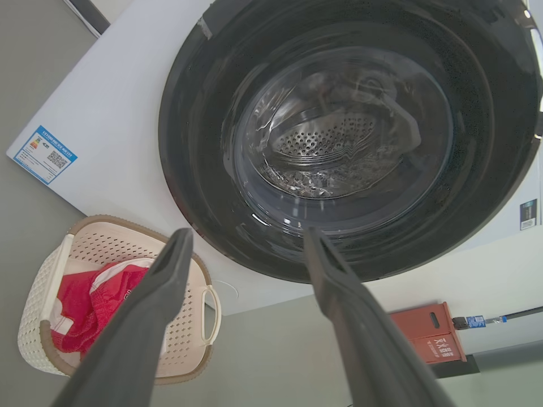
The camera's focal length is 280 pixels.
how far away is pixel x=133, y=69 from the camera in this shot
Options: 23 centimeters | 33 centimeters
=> 33 centimeters
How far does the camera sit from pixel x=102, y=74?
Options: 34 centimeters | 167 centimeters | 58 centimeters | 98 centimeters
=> 34 centimeters
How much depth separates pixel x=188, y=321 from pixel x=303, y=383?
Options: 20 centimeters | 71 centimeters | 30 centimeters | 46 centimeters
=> 46 centimeters
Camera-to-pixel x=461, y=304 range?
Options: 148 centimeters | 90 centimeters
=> 148 centimeters
